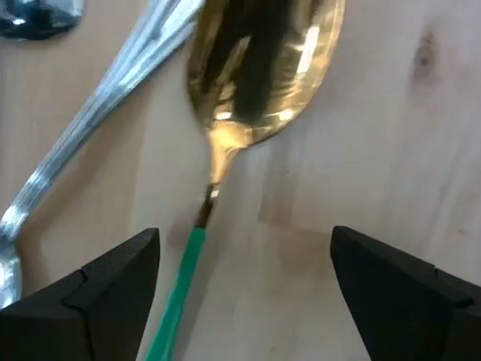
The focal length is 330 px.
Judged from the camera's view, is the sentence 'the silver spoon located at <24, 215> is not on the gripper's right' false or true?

true

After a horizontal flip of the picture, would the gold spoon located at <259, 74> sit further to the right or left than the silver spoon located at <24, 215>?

left

